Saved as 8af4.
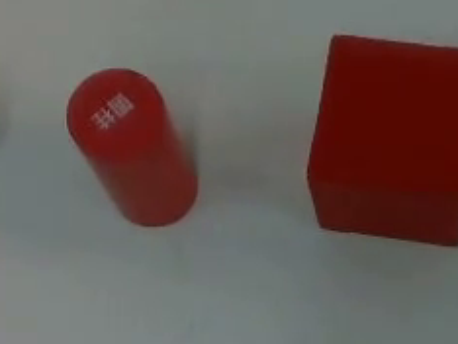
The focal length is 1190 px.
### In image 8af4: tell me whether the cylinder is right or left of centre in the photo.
Left.

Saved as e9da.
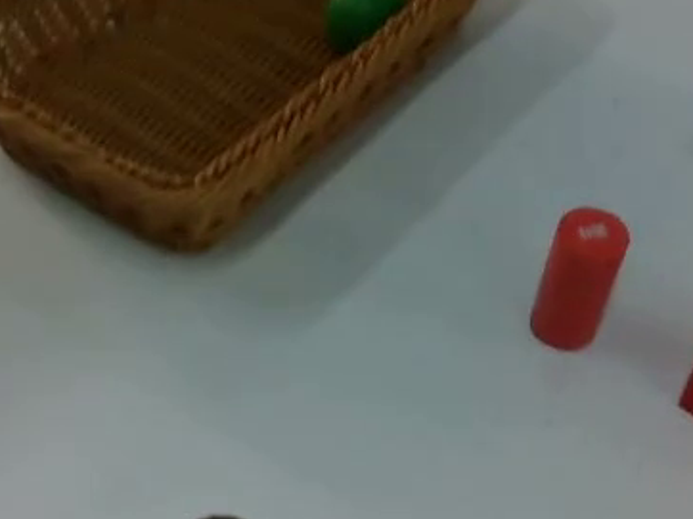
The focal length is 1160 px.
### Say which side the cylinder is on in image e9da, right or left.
Right.

